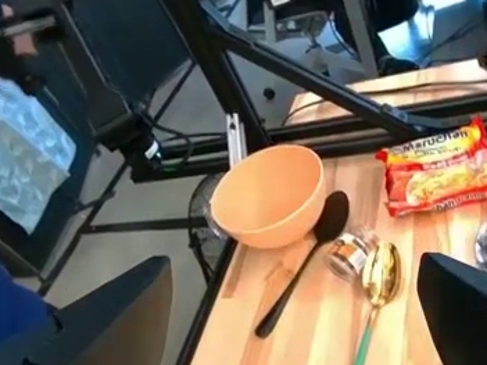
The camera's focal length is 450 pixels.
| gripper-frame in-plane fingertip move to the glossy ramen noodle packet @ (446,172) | right: 8 inches, down: 4 inches |
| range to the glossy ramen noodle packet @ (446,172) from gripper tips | 18 inches |
